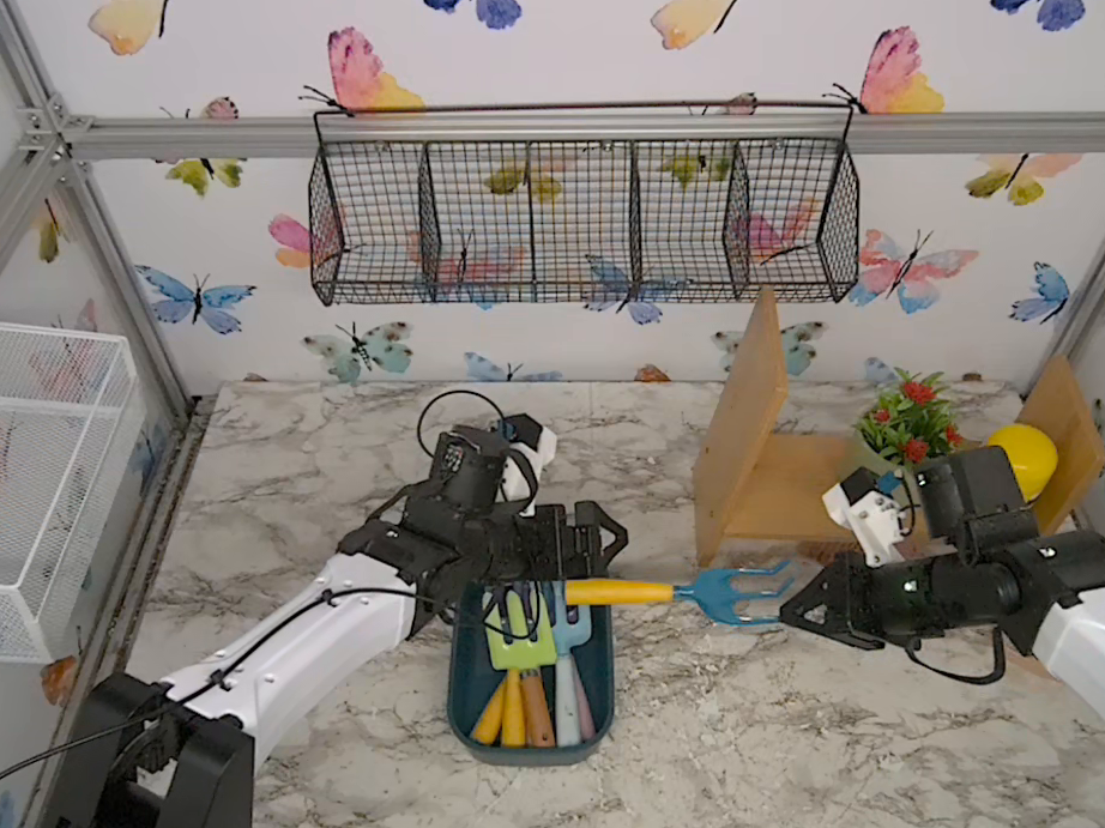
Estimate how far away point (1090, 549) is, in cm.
57.8
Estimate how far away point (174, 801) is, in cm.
44.9
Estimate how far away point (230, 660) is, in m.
0.514
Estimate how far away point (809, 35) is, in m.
0.908
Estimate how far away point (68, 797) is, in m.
0.466
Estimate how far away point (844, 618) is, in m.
0.691
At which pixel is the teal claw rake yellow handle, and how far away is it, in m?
(513, 690), 0.919 m
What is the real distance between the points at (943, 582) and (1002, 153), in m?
0.602
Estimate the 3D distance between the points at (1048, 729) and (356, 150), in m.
0.938
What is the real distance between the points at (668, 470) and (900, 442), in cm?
31.7
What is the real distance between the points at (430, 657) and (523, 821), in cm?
20.5
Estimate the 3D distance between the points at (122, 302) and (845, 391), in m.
0.937
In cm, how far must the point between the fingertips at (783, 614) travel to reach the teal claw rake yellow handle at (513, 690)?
28.9
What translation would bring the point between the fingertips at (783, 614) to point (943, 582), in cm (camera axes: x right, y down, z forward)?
8.5, -4.2, -13.7
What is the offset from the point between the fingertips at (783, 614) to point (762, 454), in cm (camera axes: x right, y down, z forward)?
0.1, -14.4, 8.7
